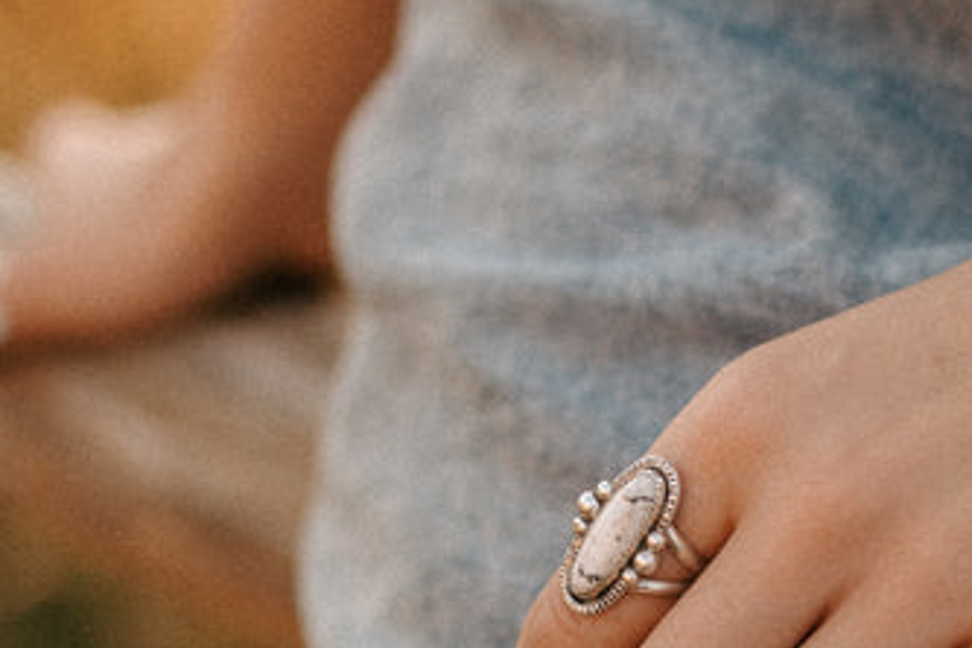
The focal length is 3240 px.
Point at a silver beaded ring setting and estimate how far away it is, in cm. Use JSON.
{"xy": [629, 538], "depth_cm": 50.8}
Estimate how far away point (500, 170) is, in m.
0.627
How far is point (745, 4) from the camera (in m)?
0.614
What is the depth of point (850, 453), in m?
0.494
